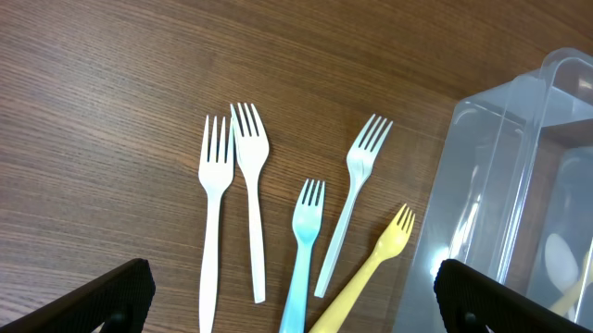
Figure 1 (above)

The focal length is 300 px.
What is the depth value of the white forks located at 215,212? The distance from the camera to the white forks located at 215,212 is 24.1 cm.
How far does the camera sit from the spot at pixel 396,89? In camera coordinates, the spot at pixel 396,89 has a depth of 28.6 cm.
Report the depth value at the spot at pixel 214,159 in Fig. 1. The range from the camera to the spot at pixel 214,159 in Fig. 1 is 24.3 cm.
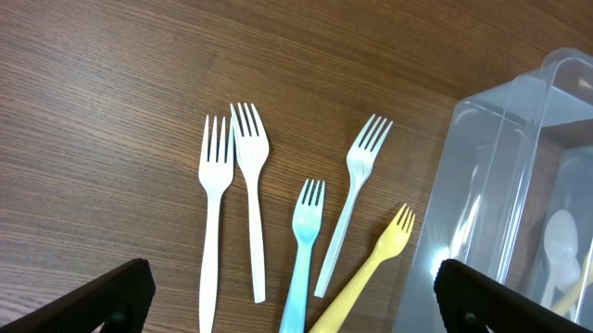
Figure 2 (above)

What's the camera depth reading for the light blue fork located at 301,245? Seen from the camera, the light blue fork located at 301,245 lies at a depth of 25.5 cm.
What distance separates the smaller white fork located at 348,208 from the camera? From where the picture was taken, the smaller white fork located at 348,208 is about 26.8 cm away.
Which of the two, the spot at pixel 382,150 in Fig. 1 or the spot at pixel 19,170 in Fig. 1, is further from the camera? When the spot at pixel 382,150 in Fig. 1 and the spot at pixel 19,170 in Fig. 1 are compared by camera distance, the farther is the spot at pixel 382,150 in Fig. 1.
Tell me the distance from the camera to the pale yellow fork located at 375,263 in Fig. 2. By my estimate, the pale yellow fork located at 375,263 in Fig. 2 is 27.3 cm from the camera.
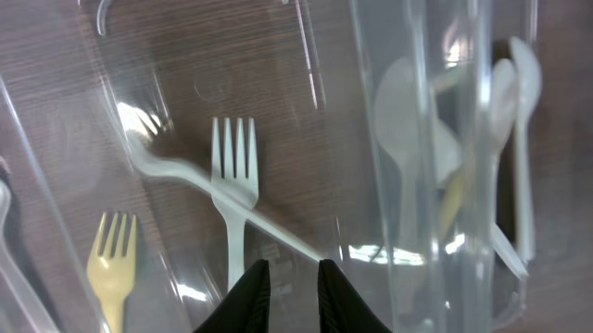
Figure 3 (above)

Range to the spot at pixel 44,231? The spot at pixel 44,231 lies at roughly 17.1 cm from the camera.
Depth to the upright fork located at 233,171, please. The distance between the lens and the upright fork located at 233,171 is 18.1 cm.
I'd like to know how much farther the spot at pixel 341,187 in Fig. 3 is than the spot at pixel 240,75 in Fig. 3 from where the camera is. The difference in camera distance, the spot at pixel 341,187 in Fig. 3 minus the spot at pixel 240,75 in Fig. 3, is 2.6 cm.
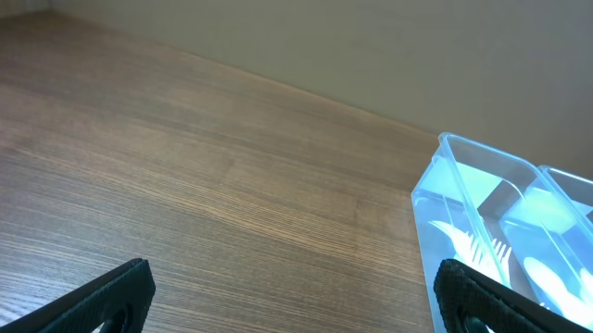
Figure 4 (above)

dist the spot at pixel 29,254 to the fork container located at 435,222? The spot at pixel 29,254 and the fork container located at 435,222 are 37.5 cm apart.
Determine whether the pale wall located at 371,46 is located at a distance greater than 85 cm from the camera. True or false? False.
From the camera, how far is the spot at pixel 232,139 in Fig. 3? The estimated depth of the spot at pixel 232,139 in Fig. 3 from the camera is 17.7 cm.
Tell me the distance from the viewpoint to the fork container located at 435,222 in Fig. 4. The range from the camera to the fork container located at 435,222 in Fig. 4 is 33.9 cm.
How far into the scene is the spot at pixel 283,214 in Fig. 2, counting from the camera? The z-distance from the camera to the spot at pixel 283,214 in Fig. 2 is 25.8 cm.
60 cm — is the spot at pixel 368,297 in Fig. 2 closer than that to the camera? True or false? True.
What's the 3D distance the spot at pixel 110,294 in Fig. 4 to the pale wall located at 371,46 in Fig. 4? Straight-line distance, the spot at pixel 110,294 in Fig. 4 to the pale wall located at 371,46 in Fig. 4: 56.2 cm.
